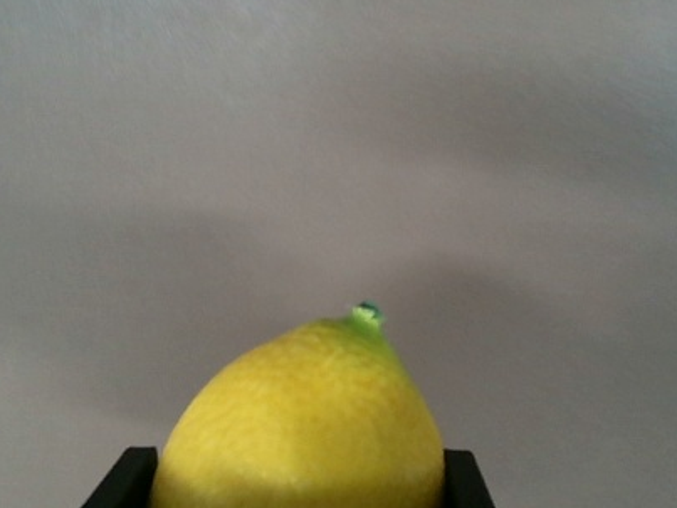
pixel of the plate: can't see any plate
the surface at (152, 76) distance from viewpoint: 20.9 cm
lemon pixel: (303, 485)
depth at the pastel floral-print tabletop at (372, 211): no pastel floral-print tabletop in view
